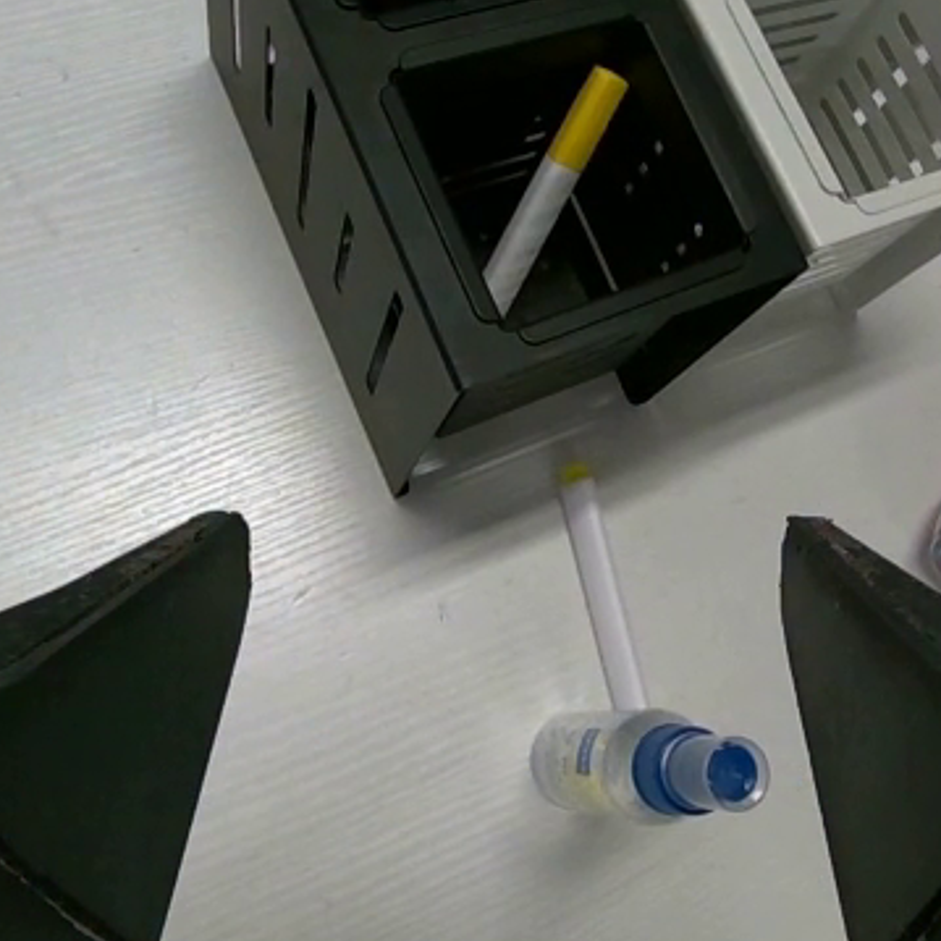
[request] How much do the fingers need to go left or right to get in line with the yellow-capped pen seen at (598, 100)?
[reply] Right 1.9 centimetres
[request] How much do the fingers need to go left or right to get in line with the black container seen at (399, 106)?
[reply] Left 3.3 centimetres
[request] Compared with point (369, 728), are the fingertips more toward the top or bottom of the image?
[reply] Top
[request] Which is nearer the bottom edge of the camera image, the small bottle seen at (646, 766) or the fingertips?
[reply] The small bottle seen at (646, 766)
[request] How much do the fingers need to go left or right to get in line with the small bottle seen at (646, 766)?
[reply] Right 3.1 centimetres
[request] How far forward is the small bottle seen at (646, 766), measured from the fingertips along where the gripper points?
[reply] 1.8 centimetres
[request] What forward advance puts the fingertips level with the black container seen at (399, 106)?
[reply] 14.7 centimetres
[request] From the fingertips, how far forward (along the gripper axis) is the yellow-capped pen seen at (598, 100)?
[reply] 18.4 centimetres
